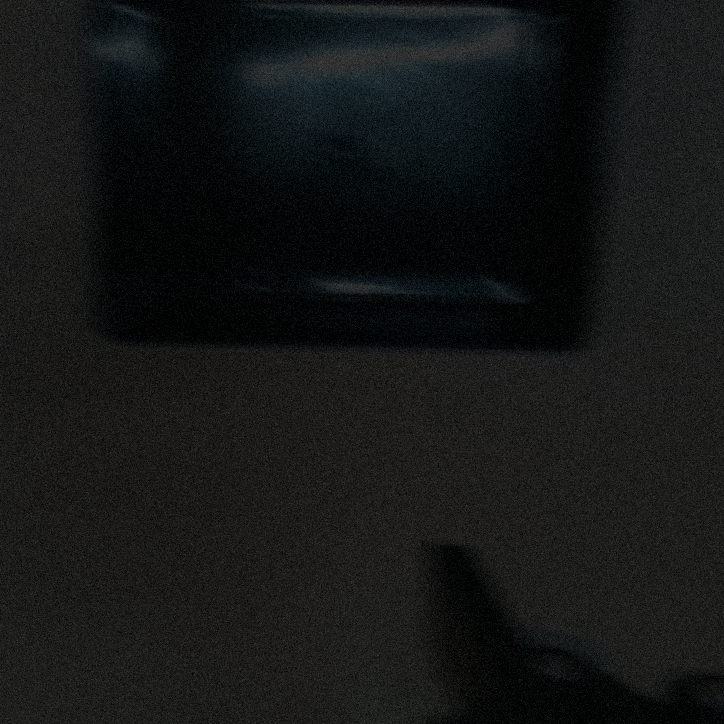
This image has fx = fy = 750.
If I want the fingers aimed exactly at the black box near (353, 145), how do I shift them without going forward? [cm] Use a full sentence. The alignment correction needed for the black box near (353, 145) in the gripper's own frame is 8.4 centimetres right and 11.8 centimetres up.
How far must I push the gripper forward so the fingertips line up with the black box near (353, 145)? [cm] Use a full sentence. Along the gripper's pointing direction, the black box near (353, 145) lies ahead of the fingertips by 41.0 centimetres.
